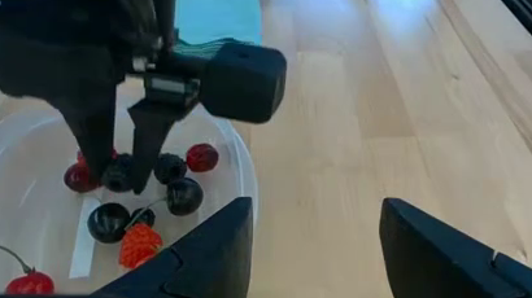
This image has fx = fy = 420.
i need the depth for the small red strawberry @ (140,245)
Tell me briefly.
Answer: Close to 0.248 m.
Find the offset of the teal cloth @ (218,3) from the fingertip point, expressed in the gripper frame. Reply in plain English.
Answer: To get to the teal cloth: 0.080 m left, 0.046 m up and 0.410 m forward.
What horizontal-and-vertical displacement aligns the gripper with the small red strawberry @ (140,245)? Tell me briefly.
Answer: The move is 0.092 m left and 0.085 m down.
what depth is the stem @ (29,270) at
Tell me briefly.
Answer: The camera is 0.248 m from the stem @ (29,270).
Looking at the gripper, is the stem @ (29,270) off to its left or its right? Tell me briefly.
Answer: Left, judging by the image.
